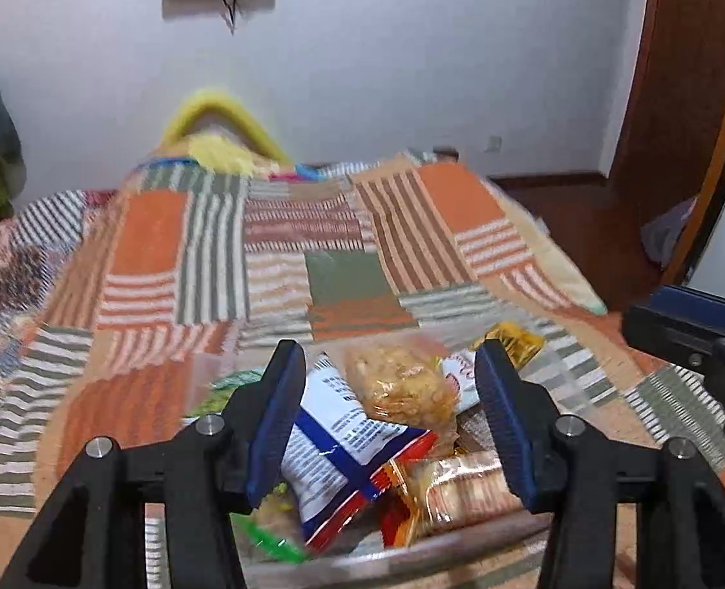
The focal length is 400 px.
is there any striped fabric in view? Yes, there is.
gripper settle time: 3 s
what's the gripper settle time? 3 s
Find the depth of pixel [654, 53]. I need it in centimetres. I'd say 135.4cm.
Has the orange wrapped bar near [456, 488] got more than 30cm of space between it and the camera? True or false? false
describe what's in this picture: Black and blue gripper fingers are in front of a clear bin of packaged items, which sits on a patchwork-patterned cloth in a room with a pale wall.
